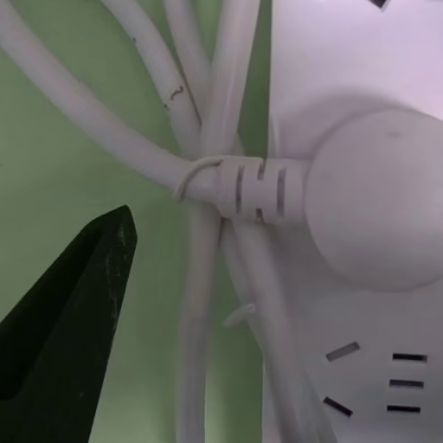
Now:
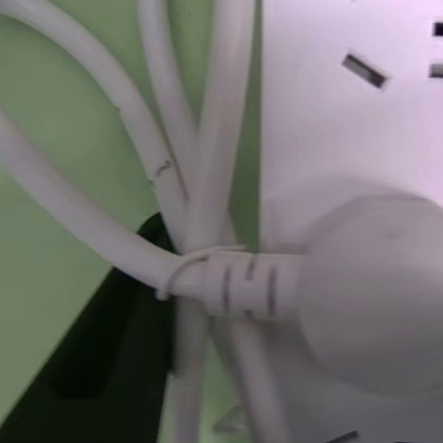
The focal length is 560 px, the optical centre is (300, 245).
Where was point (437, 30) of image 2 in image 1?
out of view
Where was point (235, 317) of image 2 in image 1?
[246, 220]
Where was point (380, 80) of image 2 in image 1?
[381, 1]
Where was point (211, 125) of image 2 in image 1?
[228, 44]
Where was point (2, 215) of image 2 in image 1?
[24, 149]
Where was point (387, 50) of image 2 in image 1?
out of view
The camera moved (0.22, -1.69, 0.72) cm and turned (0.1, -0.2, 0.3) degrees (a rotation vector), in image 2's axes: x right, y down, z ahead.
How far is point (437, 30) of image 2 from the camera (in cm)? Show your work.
Same point in image 1: out of view, so can't triangulate
Depth by eye ≈ 9.0 cm
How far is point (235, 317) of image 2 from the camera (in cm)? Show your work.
Same point in image 1: (246, 220)
Lens distortion: small
With the camera's turn undone = (246, 220) rotated by (-0.1, 0.2, -0.3) degrees = (248, 221)
Shift in y = 221 - 317 = -96 px
Pixels from centre = 221 - 245 = -24 px
Depth = (focal length · move down - pixels from centre · move ahead) / shift = (560 · (-1.69) - (-24) · 0.72) / (-96) = (-946.4 - (-17.28)) / (-96) = -929.12 / (-96) = 9.7 cm
